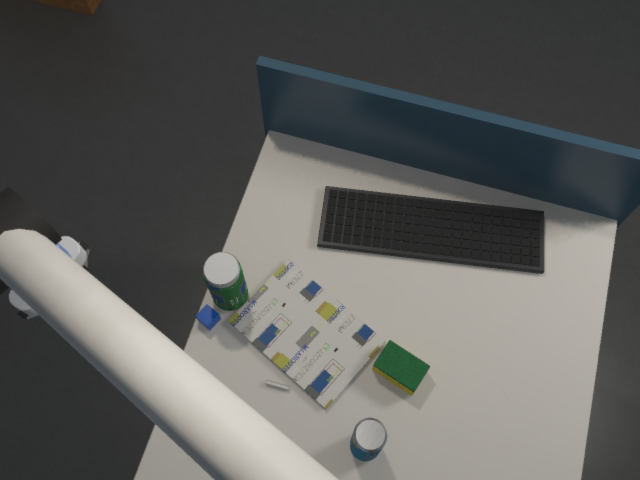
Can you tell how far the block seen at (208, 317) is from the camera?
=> The block seen at (208, 317) sits about 1.25 metres away.
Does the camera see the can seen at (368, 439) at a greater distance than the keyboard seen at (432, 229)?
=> No.
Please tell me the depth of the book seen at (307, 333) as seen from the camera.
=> The camera is 1.26 metres from the book seen at (307, 333).
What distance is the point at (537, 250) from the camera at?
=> 1.31 metres or so.
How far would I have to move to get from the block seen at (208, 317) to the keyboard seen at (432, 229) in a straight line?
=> About 0.46 metres, straight-line.
